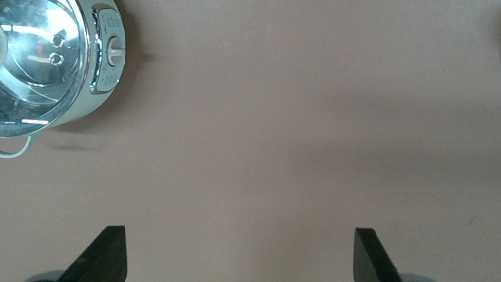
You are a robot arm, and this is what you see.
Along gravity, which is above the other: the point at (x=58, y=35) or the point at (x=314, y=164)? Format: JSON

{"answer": "point at (x=58, y=35)"}

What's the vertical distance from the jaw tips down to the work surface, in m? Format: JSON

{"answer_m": 0.46}

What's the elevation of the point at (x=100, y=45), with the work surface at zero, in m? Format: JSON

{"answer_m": 0.11}

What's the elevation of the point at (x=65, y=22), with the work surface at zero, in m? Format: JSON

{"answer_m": 0.04}

